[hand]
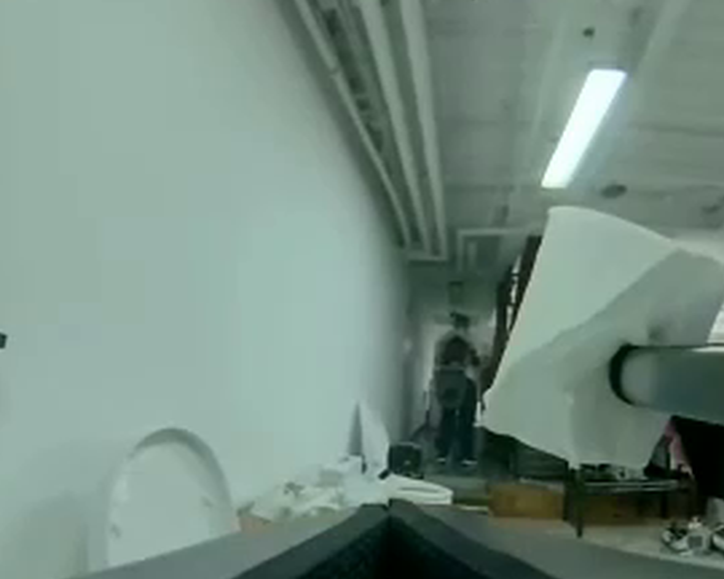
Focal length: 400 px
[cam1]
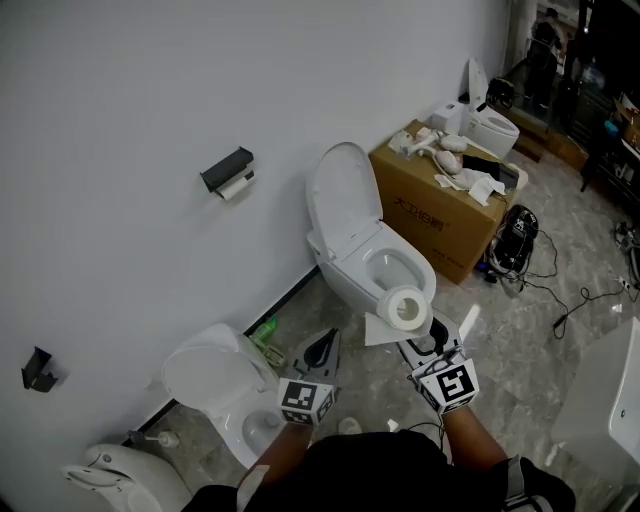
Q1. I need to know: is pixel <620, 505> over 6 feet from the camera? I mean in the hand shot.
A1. yes

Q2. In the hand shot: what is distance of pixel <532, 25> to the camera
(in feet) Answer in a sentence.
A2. The camera depth at pixel <532, 25> is 6.3 feet.

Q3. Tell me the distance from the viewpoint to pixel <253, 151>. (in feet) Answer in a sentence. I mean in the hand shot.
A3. The camera is separated from pixel <253, 151> by 4.4 feet.

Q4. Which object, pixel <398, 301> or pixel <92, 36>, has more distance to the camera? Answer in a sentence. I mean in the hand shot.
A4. Comparing pixel <398, 301> with pixel <92, 36>, the object at greater depth is pixel <398, 301>.

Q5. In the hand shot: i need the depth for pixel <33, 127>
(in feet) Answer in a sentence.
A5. Pixel <33, 127> lies at roughly 1.8 feet from the camera.

